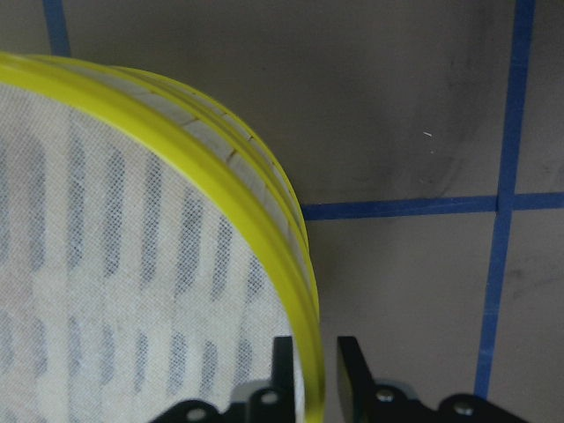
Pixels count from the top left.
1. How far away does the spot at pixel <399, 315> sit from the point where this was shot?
~26.1 centimetres
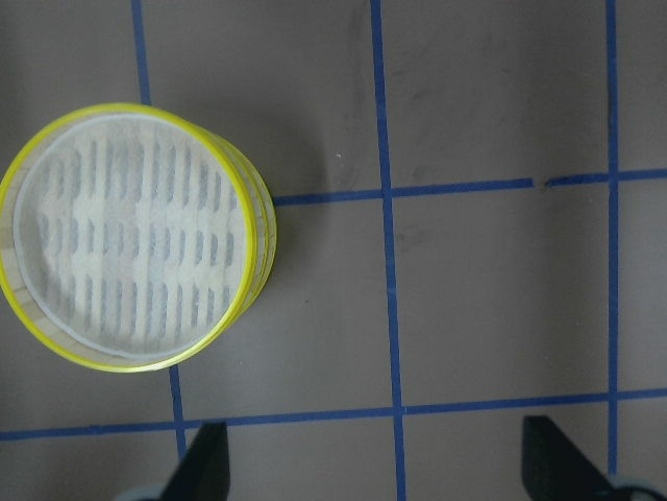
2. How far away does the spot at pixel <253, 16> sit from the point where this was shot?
~48.6 centimetres
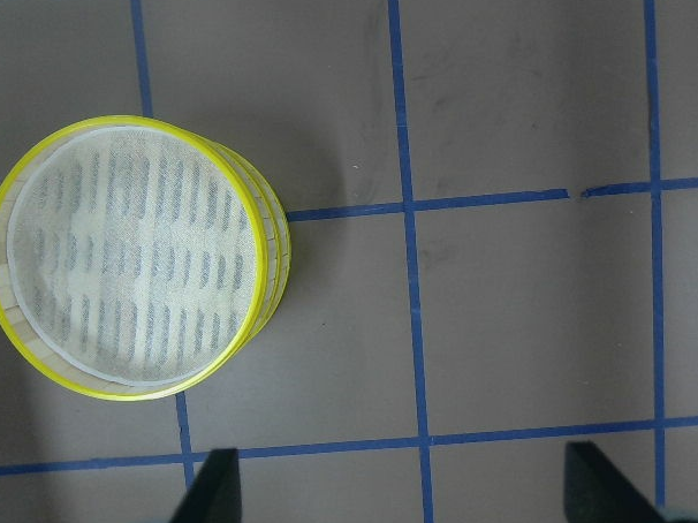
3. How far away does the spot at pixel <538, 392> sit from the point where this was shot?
~53.1 centimetres
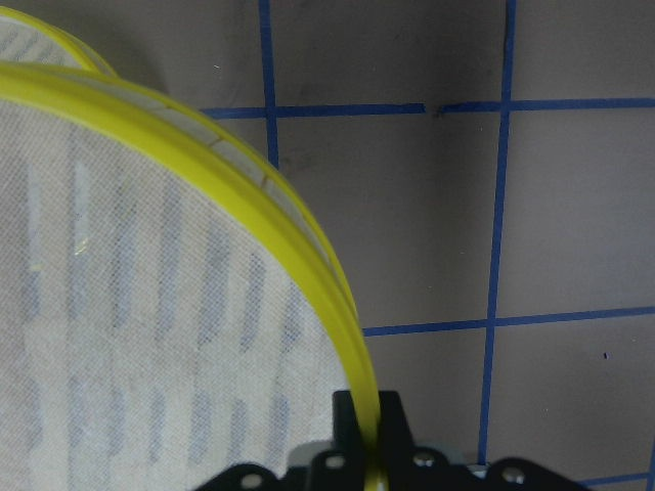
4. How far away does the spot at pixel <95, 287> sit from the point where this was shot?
~15.3 centimetres
